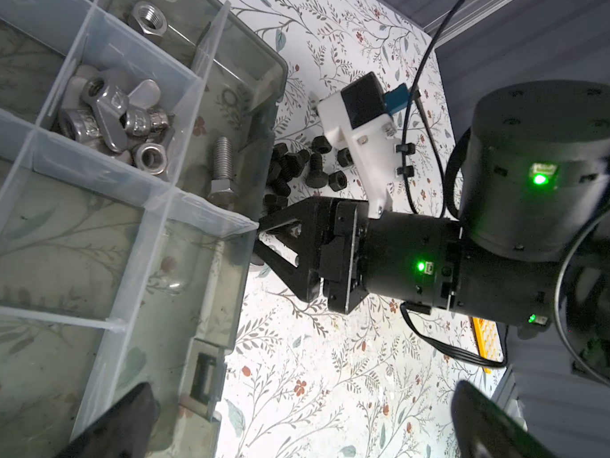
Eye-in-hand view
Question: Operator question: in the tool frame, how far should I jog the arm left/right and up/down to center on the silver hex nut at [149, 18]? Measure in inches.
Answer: 4.4 in left, 4.7 in up

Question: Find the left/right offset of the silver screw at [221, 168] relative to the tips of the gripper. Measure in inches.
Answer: 2.5 in left

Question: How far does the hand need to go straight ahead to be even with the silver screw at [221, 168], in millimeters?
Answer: 175 mm

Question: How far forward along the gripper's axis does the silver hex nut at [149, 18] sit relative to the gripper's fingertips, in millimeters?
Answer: 210 mm

